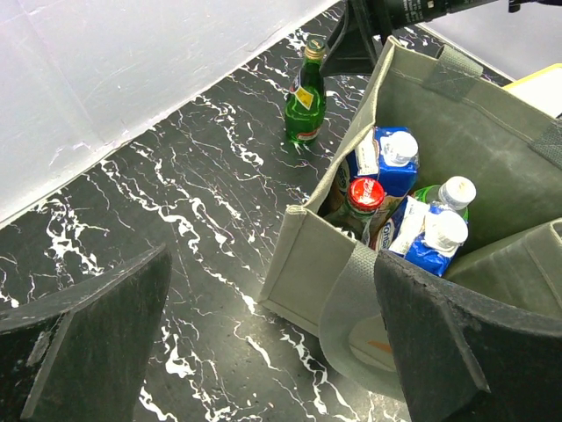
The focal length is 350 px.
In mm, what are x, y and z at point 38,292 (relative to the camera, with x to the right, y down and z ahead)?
(-339, 113, 488)

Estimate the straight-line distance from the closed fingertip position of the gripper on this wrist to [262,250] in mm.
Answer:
386

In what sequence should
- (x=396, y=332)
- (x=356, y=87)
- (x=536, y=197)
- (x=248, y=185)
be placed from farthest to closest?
(x=356, y=87) → (x=248, y=185) → (x=536, y=197) → (x=396, y=332)

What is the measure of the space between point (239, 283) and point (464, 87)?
14.56 inches

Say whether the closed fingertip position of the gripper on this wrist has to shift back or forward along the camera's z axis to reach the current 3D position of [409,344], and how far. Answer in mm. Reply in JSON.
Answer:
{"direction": "back", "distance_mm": 40}

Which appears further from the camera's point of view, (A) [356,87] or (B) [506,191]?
(A) [356,87]

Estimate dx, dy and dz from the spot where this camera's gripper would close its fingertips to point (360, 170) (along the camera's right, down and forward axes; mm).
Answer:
(84, -60, 181)

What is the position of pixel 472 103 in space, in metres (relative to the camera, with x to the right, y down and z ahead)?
(0.185, -0.102, 0.318)

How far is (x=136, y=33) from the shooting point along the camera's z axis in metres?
0.514

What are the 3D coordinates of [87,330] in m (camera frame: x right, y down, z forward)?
(-0.046, 0.029, 0.085)

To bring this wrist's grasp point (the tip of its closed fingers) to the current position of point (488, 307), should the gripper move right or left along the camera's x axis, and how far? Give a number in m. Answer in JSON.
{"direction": "right", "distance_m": 0.054}

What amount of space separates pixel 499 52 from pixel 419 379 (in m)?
0.898

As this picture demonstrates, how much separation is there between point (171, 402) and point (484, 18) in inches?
36.90

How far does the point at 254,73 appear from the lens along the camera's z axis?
0.701 meters

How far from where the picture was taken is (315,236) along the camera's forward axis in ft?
0.818

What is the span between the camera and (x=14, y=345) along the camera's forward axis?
0.062 metres

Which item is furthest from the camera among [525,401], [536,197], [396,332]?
[536,197]

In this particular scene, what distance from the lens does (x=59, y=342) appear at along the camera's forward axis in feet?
0.242

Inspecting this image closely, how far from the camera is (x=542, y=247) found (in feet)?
0.835

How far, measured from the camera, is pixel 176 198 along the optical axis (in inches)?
22.30

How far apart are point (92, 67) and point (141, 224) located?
0.242 metres

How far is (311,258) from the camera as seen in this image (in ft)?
0.939

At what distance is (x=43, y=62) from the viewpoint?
448mm

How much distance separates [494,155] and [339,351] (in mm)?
242

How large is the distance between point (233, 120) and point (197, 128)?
0.069 meters

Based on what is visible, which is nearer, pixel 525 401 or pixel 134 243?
pixel 525 401
